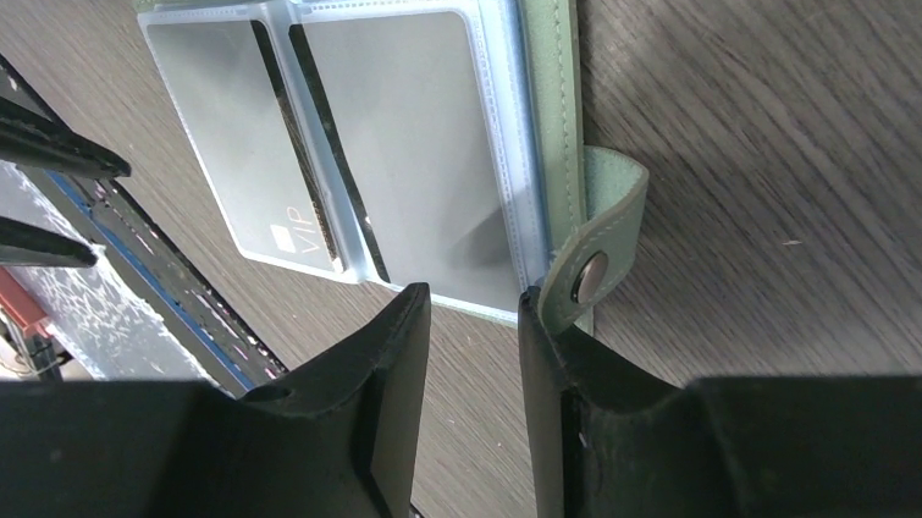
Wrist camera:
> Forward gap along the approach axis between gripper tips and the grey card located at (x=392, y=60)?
0.028m
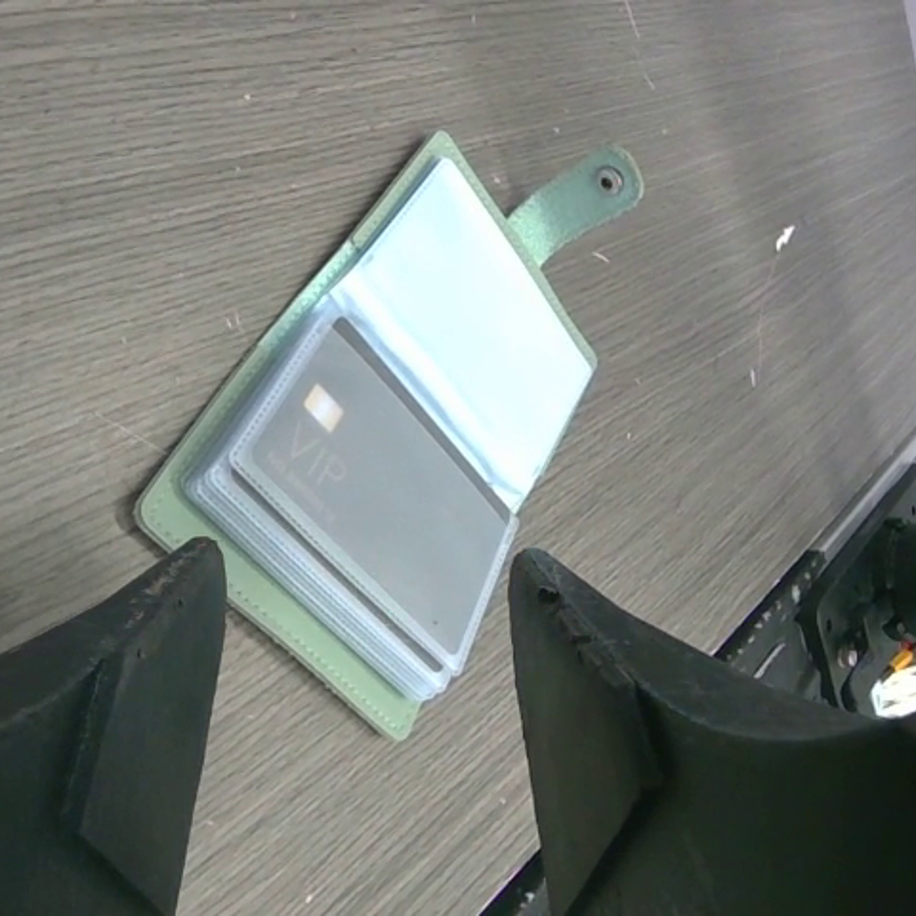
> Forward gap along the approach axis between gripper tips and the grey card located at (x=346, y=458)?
0.056m
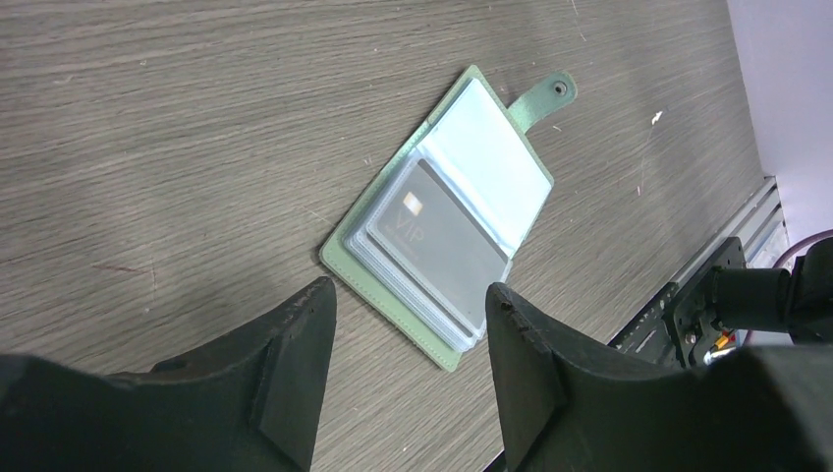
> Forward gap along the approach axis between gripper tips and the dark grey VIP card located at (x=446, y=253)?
0.058m
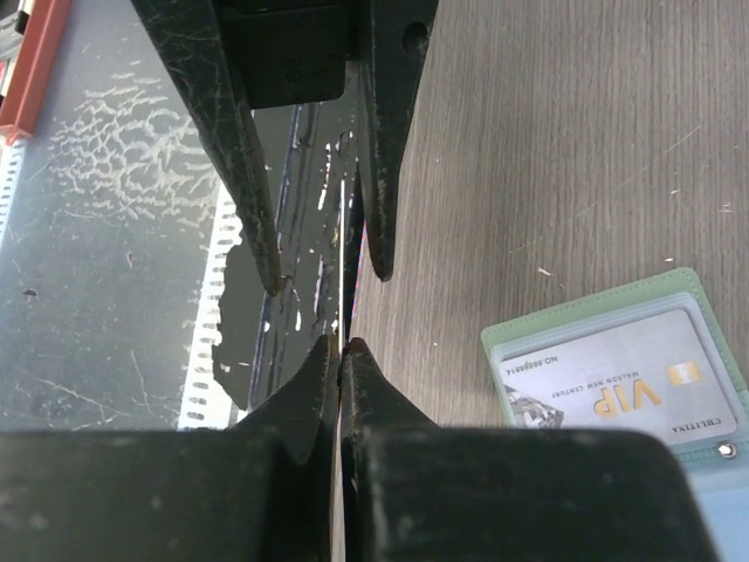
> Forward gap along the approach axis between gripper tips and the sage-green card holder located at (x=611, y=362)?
0.038m
